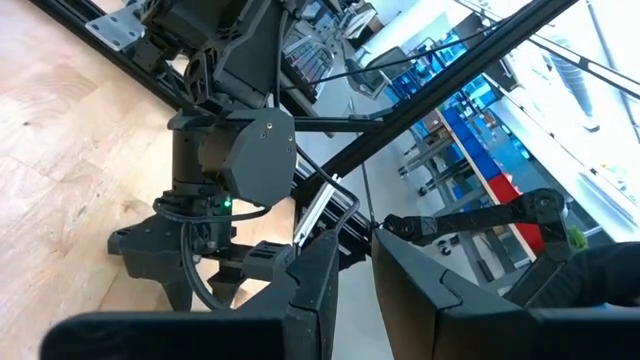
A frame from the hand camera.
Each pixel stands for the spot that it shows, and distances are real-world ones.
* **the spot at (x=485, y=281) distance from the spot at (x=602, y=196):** 7.4 ft.
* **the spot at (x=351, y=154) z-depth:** 2.0 ft.
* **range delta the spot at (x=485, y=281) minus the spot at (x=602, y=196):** -2.7 ft.
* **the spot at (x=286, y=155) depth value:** 0.9 ft.
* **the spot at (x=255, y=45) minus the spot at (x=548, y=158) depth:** -13.5 ft.
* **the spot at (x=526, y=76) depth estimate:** 14.3 ft.
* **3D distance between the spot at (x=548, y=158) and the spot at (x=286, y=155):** 17.0 ft.
